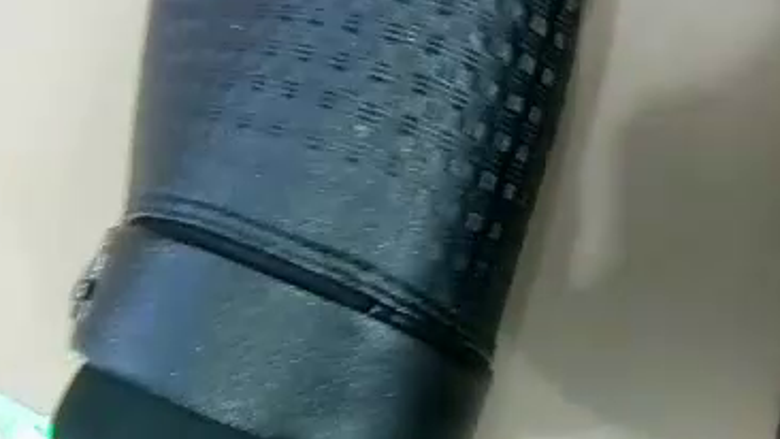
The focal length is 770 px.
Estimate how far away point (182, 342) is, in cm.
11.3
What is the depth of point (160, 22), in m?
0.125
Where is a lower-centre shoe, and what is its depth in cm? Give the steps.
Pixel: (365, 13)
Opposite edges: (127, 214), (506, 297)
Size in pixels = sqrt((506 - 127)^2 + (297 - 214)^2) = 388 px
Physical size ≈ 6.2 cm
Depth = focal length * physical size / size in pixels = 770 * 6.2 / 388 = 12.3 cm
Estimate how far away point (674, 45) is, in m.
0.138
